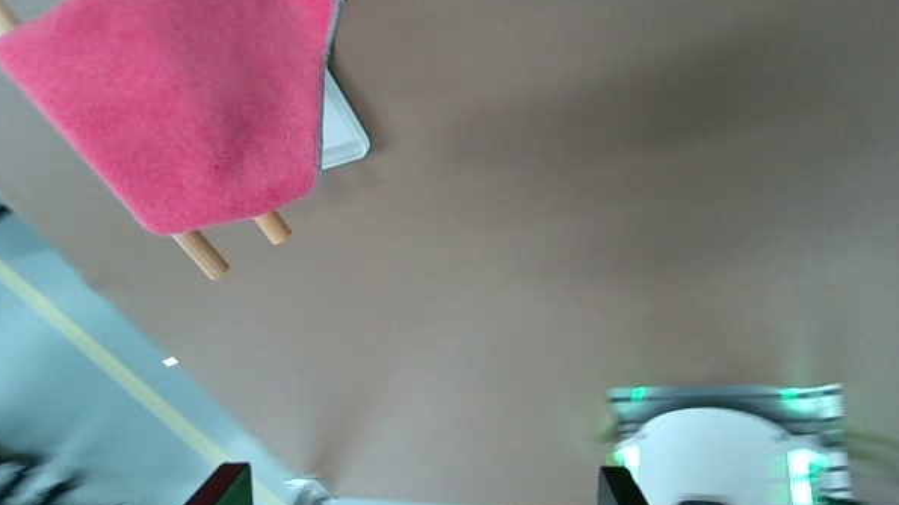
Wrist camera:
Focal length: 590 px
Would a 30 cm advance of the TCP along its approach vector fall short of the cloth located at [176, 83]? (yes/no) no
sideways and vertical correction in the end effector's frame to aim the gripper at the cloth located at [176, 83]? left by 15.0 cm; up by 14.2 cm
